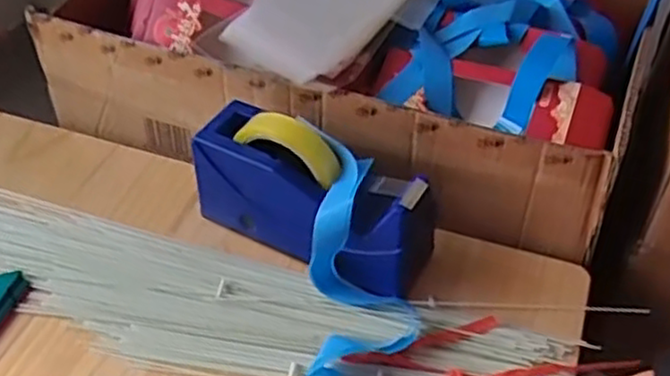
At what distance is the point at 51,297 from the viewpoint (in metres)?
0.59

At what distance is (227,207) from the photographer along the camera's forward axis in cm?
62.2

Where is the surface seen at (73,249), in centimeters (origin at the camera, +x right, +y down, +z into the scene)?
(-23.0, 5.4, 63.1)

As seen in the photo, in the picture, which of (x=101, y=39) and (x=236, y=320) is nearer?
(x=236, y=320)

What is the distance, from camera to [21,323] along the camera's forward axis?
580 mm

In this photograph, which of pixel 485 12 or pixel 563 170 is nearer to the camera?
pixel 563 170

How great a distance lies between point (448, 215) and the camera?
25.32 inches

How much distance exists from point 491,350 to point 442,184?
154 mm

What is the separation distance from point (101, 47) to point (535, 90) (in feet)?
1.39

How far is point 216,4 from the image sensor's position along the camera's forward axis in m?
0.70

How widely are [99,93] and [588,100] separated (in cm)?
49.1

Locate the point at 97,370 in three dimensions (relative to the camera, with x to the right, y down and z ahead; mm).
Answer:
(-181, 139, 547)

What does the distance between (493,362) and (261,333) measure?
0.590 feet

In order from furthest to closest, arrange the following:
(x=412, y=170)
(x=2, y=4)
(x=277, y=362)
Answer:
(x=2, y=4) → (x=412, y=170) → (x=277, y=362)

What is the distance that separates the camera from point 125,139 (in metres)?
0.78

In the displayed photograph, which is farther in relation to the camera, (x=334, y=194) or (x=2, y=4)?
(x=2, y=4)

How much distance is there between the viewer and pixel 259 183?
58.6cm

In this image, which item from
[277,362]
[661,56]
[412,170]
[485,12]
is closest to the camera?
[277,362]

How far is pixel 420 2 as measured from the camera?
2.334ft

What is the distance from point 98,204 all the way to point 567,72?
45.8 cm

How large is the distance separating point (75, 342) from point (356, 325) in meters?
0.22

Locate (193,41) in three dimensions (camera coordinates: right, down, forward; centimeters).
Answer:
(-13.5, -14.1, 68.9)

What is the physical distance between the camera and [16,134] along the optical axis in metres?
0.74
